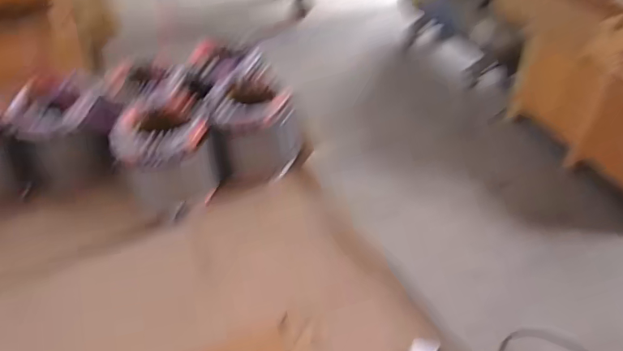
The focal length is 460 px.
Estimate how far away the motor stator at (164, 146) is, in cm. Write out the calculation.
Edges: (137, 98), (193, 204)
Actual size: about 21.5 cm
Size in the image = sqrt((193 - 137)^2 + (204 - 98)^2) = 120 px
Depth = focal length * actual size / size in the image = 460 * 21.5 / 120 = 82.4 cm
